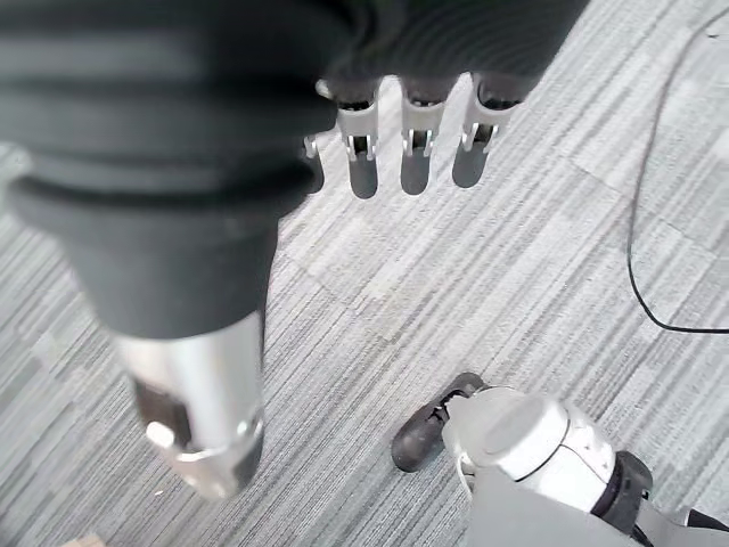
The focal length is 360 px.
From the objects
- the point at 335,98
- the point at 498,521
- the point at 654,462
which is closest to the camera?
the point at 335,98

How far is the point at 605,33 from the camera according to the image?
0.61 metres

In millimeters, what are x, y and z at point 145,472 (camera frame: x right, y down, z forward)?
(-312, 279, 555)

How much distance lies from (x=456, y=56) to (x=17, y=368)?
0.79 meters

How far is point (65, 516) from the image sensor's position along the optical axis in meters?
0.55

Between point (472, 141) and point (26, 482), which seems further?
point (26, 482)

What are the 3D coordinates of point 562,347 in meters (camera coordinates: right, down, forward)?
(0.326, 0.085, 0.548)

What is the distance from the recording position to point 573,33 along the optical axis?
61.2 cm

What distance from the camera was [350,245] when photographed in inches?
23.20

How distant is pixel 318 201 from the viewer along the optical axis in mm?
602

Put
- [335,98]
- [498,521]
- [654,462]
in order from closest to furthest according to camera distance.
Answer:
[335,98]
[498,521]
[654,462]

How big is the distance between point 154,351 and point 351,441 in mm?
531

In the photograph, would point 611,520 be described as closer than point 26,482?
Yes

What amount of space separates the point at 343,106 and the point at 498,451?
286 mm

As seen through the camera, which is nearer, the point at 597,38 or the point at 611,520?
the point at 611,520

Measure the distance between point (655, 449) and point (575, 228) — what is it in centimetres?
34.6

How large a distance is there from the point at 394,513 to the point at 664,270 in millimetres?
554

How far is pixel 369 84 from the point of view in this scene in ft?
0.38

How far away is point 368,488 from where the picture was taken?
0.54 meters

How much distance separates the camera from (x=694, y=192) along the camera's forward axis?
1.854 ft

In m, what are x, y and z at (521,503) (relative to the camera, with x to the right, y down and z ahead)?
(0.127, 0.155, 0.264)

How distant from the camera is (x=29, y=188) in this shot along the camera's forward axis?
0.06m

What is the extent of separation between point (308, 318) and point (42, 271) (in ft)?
1.52
